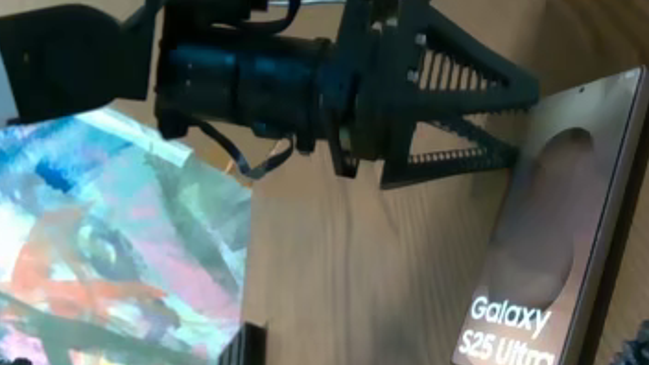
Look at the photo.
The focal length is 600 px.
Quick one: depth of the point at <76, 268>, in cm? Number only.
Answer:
105.0
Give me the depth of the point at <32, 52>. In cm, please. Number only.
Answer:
29.3
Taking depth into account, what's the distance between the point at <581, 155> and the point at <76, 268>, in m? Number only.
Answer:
0.960
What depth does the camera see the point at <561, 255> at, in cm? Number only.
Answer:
27.7
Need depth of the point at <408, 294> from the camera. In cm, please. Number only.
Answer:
39.7
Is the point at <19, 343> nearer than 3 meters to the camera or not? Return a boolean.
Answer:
True
